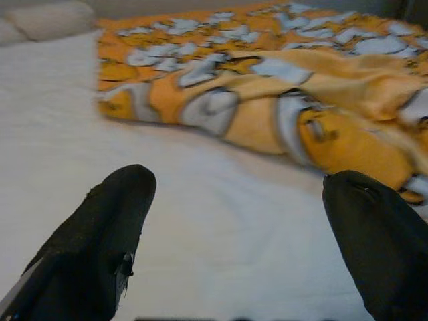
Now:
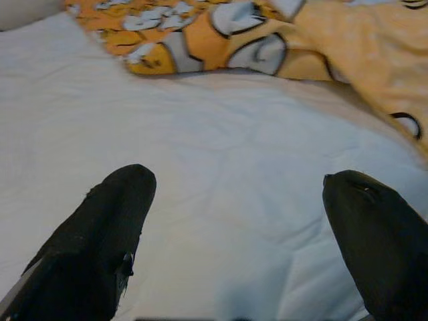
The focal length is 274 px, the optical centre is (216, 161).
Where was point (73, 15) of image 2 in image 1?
[97, 37]
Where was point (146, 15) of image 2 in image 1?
[152, 50]
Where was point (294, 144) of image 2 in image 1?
[194, 231]
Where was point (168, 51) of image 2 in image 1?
[132, 97]
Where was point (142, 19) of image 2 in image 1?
[145, 55]
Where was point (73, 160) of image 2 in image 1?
out of view
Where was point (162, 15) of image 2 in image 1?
[165, 54]
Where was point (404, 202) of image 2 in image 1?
on the gripper
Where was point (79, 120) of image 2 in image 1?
[29, 151]
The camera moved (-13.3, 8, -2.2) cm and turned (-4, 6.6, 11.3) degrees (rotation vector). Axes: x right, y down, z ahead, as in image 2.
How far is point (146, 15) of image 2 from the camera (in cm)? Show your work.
In image 1: (152, 50)
Lens distortion: small
Corrected for the turn = (152, 50) rotated by (4, -6.6, -11.3) degrees = (91, 41)
Shift in x = 91 - 146 = -55 px
Pixels from centre = 91 - 216 = -125 px
Depth = (focal length · move right - pixels from centre · move ahead) / shift = (274 · (-13.3) - (-125) · (-2.2)) / (-55) = (-3644.2 - 275) / (-55) = -3919.2 / (-55) = 71.3 cm
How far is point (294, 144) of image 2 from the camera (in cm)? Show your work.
In image 1: (194, 231)
Lens distortion: small
Corrected for the turn = (194, 231) rotated by (4, -6.6, -11.3) degrees = (175, 218)
Shift in x = 175 - 294 = -119 px
Pixels from centre = 175 - 216 = -41 px
Depth = (focal length · move right - pixels from centre · move ahead) / shift = (274 · (-13.3) - (-41) · (-2.2)) / (-119) = (-3644.2 - 90.2) / (-119) = -3734.4 / (-119) = 31.4 cm
